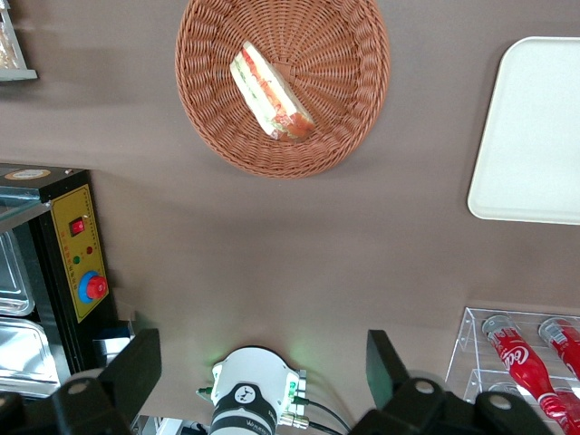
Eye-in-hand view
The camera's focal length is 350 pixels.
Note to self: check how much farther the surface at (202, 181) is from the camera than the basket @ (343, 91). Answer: 9.0 cm.
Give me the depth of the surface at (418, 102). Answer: 52.1 cm.
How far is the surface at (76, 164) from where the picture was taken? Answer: 61.4 cm.
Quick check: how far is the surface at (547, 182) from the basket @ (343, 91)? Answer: 35.2 cm.
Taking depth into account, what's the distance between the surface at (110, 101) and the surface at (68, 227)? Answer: 21.5 cm.
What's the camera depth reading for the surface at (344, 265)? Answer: 64.1 cm.
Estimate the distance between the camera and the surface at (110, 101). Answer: 56.6 cm.
